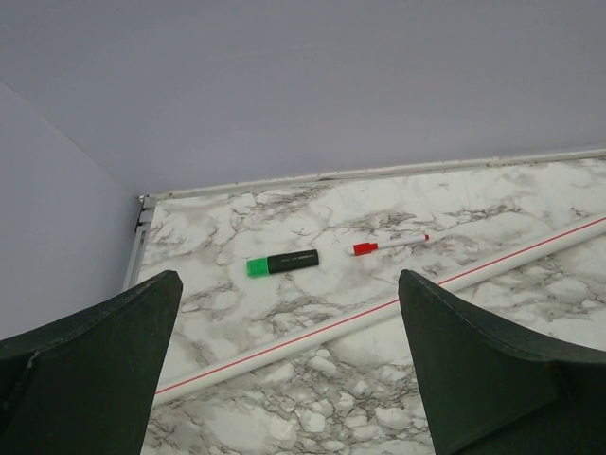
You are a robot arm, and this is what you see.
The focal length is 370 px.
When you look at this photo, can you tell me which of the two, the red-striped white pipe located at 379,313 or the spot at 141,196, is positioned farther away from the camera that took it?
The spot at 141,196
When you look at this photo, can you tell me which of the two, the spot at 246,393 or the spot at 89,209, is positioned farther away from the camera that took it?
The spot at 89,209
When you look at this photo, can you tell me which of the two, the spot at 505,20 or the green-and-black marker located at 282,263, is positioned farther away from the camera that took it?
The green-and-black marker located at 282,263
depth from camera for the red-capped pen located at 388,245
525 mm
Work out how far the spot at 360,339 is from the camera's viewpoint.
475 mm
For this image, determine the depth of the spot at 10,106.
466 mm
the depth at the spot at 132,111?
504 mm
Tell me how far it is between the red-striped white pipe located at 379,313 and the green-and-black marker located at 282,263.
151 mm
